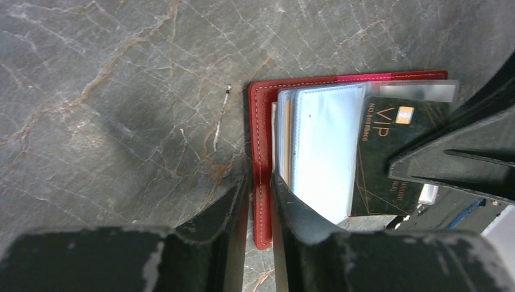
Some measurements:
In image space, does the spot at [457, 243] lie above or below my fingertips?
The spot at [457, 243] appears below the fingertips in the shot.
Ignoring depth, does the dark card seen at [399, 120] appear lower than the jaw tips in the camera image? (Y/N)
N.
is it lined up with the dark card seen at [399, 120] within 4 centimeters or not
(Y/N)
N
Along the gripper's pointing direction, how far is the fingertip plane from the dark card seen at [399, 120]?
Close to 1.5 inches.
